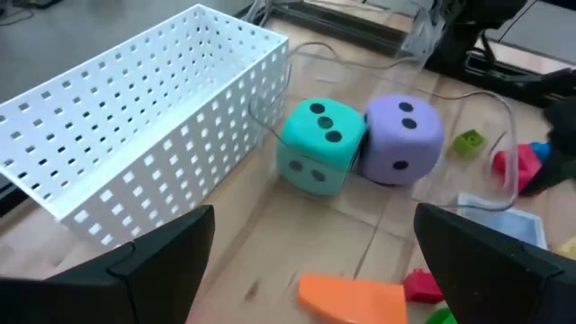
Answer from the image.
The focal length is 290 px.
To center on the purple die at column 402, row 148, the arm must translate right.
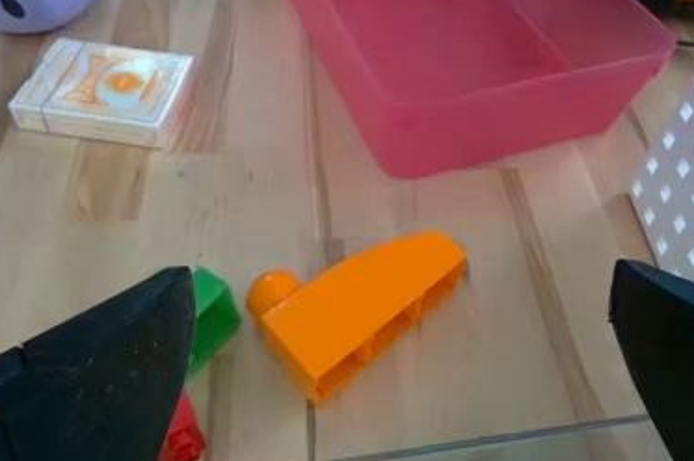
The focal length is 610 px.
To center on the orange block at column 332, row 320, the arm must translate left.
